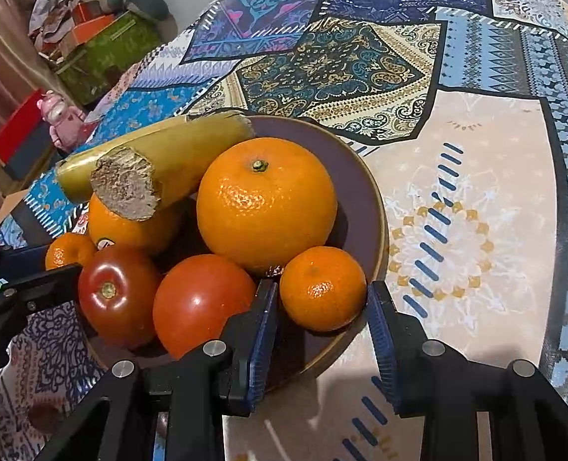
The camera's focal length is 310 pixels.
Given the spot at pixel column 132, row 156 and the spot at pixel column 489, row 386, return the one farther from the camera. Looks like the spot at pixel column 132, row 156.
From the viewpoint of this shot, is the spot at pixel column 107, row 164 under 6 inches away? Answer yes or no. yes
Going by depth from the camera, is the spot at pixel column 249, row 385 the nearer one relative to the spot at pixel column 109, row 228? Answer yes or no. yes
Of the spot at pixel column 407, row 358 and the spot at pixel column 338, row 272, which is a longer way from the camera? The spot at pixel column 338, row 272 is the farther one.
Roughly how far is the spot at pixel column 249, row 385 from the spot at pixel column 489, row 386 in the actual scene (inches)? Looks like 2.5 inches.
